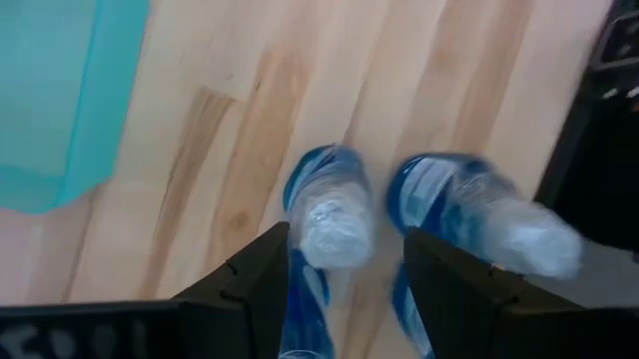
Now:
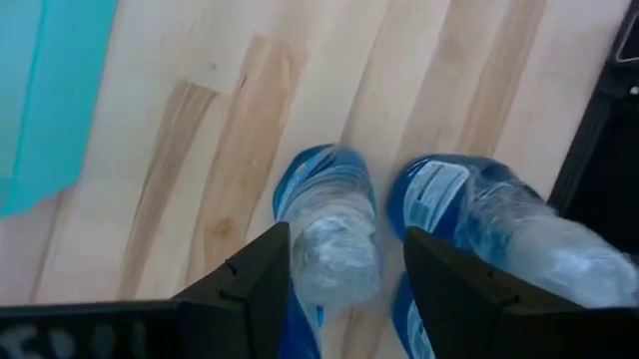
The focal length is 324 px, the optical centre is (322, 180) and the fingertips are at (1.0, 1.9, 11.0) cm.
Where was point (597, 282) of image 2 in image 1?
[545, 249]
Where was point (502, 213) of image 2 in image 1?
[479, 198]
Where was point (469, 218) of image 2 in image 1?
[453, 205]
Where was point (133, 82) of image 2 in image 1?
[159, 90]
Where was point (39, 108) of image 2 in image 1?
[86, 113]
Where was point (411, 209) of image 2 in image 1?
[407, 201]
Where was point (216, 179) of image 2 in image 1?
[232, 177]
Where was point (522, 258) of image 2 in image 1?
[491, 234]
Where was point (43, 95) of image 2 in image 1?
[90, 102]
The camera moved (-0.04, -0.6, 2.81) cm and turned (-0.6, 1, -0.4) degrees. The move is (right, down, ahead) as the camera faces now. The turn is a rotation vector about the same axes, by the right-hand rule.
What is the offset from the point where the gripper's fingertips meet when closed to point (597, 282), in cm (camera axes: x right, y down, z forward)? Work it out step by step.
In image 1: (545, 249)
Lens distortion: small
Corrected for the turn = (545, 249) rotated by (0.6, -1, 0.4) degrees = (536, 246)
Disparity in x = 536 - 597 = -61 px
Pixels from centre = 536 - 322 = 214 px
Depth = (focal length * move right - pixels from centre * move ahead) / disparity = (324 * (-0.04) - 214 * 2.81) / (-61) = (-12.96 - 601.34) / (-61) = -614.3 / (-61) = 10.1 cm
Right of the camera = (x - centre x) * depth / focal length = (597 - 322) * 10.1 / 324 = 8.6 cm
Down from the camera = (y - centre y) * depth / focal length = (282 - 180) * 10.1 / 324 = 3.2 cm
Offset = (right, down, depth) - fingertips = (8.6, 3.2, 10.1) - (1.0, 1.9, 11.0) = (7.6, 1.3, -0.9) cm
If I closed now, would that point be between the fingertips? no
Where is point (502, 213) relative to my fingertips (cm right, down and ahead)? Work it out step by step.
In image 1: (479, 198)
Lens distortion: small
Corrected for the turn = (479, 198) rotated by (0.6, -1, 0.4) degrees = (472, 196)
Disparity in x = 472 - 502 = -30 px
Pixels from centre = 472 - 322 = 150 px
Depth = (focal length * move right - pixels from centre * move ahead) / disparity = (324 * (-0.04) - 150 * 2.81) / (-30) = (-12.96 - 421.5) / (-30) = -434.46 / (-30) = 14.5 cm
Right of the camera = (x - centre x) * depth / focal length = (502 - 322) * 14.5 / 324 = 8.1 cm
Down from the camera = (y - centre y) * depth / focal length = (213 - 180) * 14.5 / 324 = 1.5 cm
Offset = (right, down, depth) - fingertips = (8.1, 1.5, 14.5) - (1.0, 1.9, 11.0) = (7.1, -0.4, 3.5) cm
If I closed now, would that point be between the fingertips? no
